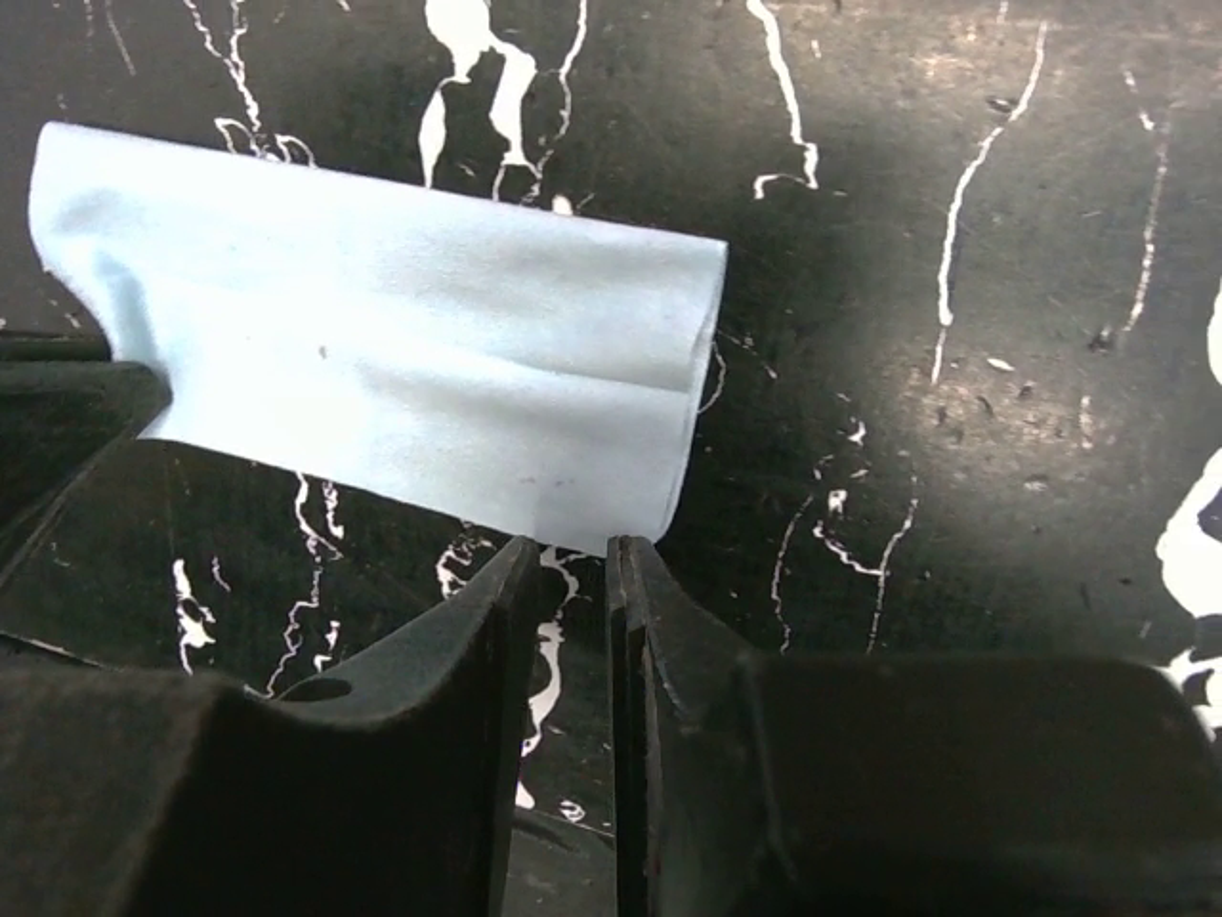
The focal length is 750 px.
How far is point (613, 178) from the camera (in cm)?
12.9
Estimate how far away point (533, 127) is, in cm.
12.9
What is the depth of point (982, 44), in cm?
11.0
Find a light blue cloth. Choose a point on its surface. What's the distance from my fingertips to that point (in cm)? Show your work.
Where the fingertips would meet: pixel (571, 550), depth ~ 14.9 cm
Light blue cloth: pixel (489, 363), depth ~ 14.5 cm
Ahead = object depth - fingertip depth = 14.5 - 14.9 = -0.4 cm
Right of the fingertips ~ -1.6 cm
Down from the fingertips ~ -3.6 cm
Straight-line distance = sqrt(ahead**2 + right**2 + down**2) = sqrt((-0.4)**2 + (-1.6)**2 + (-3.6)**2) = 4.0 cm
